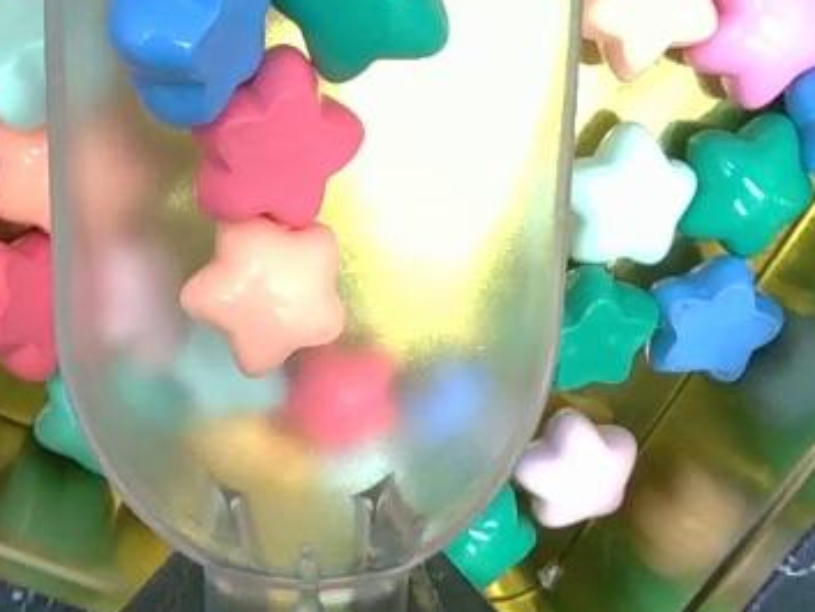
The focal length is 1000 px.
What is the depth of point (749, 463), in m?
0.179
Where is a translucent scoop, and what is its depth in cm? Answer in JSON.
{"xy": [310, 511], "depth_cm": 11.5}
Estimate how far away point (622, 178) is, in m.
0.165
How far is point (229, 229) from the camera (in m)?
0.110
